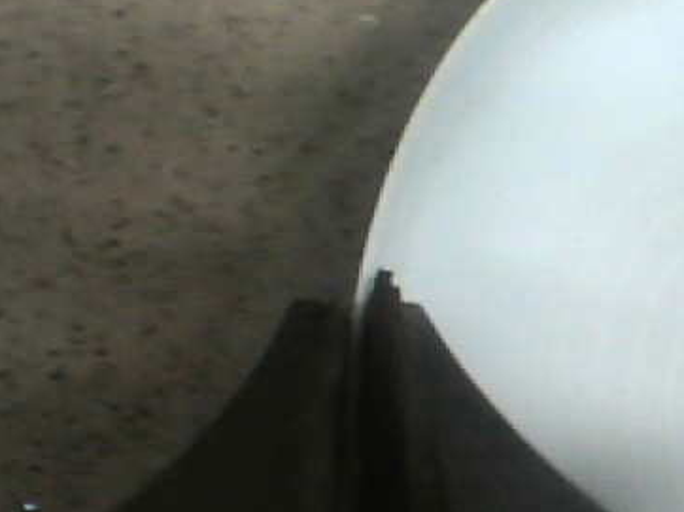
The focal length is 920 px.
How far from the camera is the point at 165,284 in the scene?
0.561 ft

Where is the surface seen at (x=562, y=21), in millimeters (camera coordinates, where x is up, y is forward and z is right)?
(43, 168, 41)

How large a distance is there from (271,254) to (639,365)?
2.78 inches

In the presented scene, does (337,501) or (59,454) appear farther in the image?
(59,454)

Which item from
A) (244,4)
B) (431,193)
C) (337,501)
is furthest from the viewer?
(244,4)

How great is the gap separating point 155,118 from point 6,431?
0.061 metres

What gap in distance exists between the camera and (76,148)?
17.1 cm

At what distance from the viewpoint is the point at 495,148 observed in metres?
0.165

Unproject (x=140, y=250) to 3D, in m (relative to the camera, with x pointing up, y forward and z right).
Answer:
(0.001, 0.171, -0.037)

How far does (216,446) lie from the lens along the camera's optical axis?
0.284ft

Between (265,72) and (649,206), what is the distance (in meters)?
0.078

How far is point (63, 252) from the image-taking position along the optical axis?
168 mm

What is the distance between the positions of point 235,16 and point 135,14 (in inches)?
0.77

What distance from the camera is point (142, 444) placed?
0.166m

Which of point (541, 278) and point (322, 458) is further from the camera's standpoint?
point (541, 278)

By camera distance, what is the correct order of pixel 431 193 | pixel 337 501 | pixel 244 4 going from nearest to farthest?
pixel 337 501
pixel 431 193
pixel 244 4

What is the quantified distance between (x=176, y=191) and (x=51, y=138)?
0.080 ft

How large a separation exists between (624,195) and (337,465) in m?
0.107

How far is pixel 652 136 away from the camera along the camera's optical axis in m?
0.175

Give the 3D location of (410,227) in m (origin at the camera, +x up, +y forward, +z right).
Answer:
(0.005, 0.158, 0.012)

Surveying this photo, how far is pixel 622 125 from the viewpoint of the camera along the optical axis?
6.83 inches

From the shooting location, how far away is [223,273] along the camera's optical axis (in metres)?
0.174
